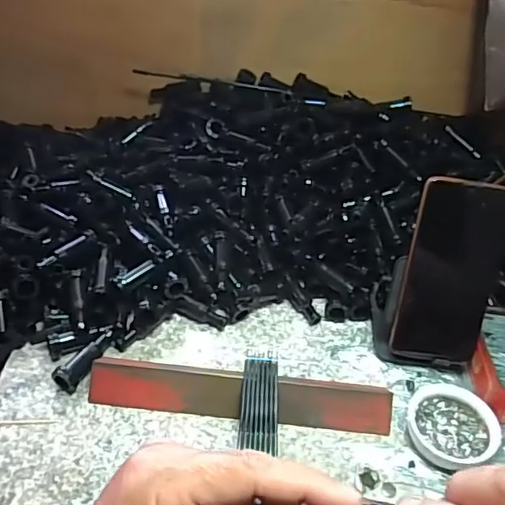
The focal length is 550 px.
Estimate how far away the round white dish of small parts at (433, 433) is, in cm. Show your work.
Edge pixels: (406, 427), (501, 427)
Real size ~ 7.9 cm
Apparent size = 501 - 406 = 95 px
Distance = focal length * real size / apparent size = 550 * 7.9 / 95 = 45.7 cm
